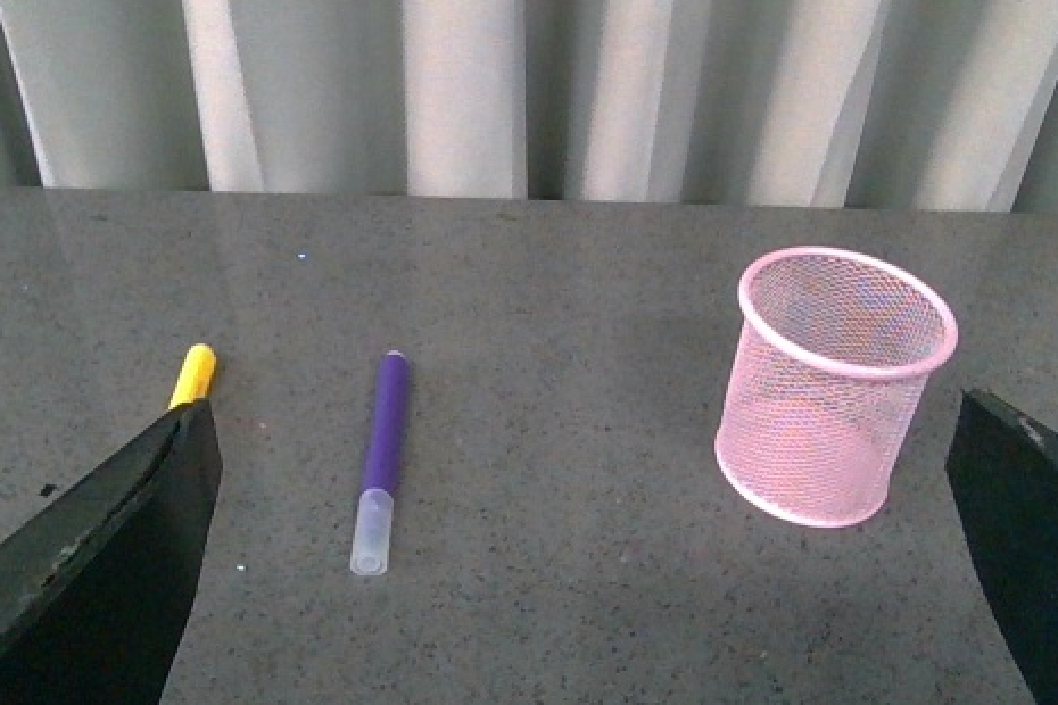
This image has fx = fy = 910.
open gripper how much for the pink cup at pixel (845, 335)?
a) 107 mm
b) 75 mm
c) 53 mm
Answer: b
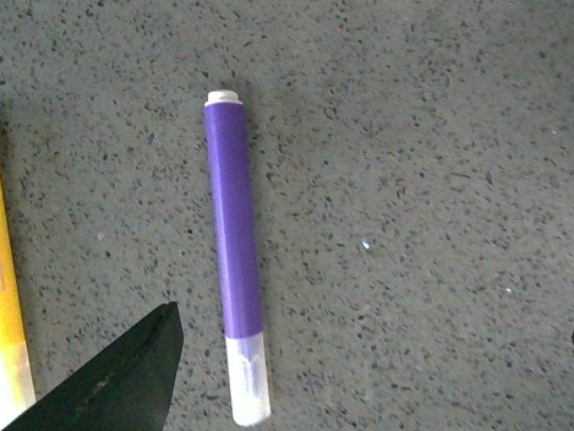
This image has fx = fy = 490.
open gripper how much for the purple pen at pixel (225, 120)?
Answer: 14 mm
